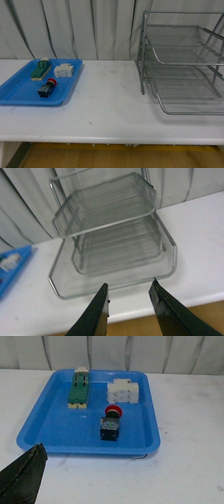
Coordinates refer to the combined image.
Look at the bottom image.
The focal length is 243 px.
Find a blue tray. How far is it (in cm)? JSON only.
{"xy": [51, 422], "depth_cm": 52.9}
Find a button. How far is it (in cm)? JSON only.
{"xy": [110, 422], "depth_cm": 48.1}
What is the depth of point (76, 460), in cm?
43.8
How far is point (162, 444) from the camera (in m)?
0.483
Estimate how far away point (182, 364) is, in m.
0.735
